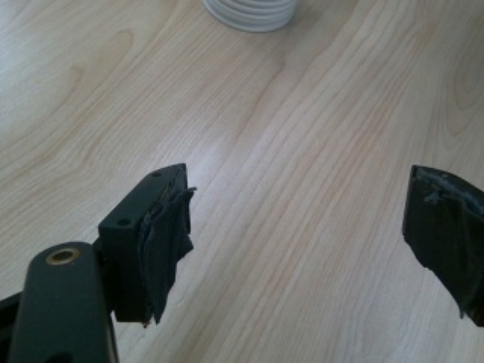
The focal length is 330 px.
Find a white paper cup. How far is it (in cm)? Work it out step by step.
Pixel: (251, 15)
Endpoints: (214, 15), (292, 15)
Size in the image = 292 − 214 = 78 px
True size ≈ 5.7 cm
Distance = focal length × true size / size in the image = 330 × 5.7 / 78 = 24.1 cm
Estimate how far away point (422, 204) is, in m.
0.092
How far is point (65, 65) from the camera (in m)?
0.193
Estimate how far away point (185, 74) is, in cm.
20.8
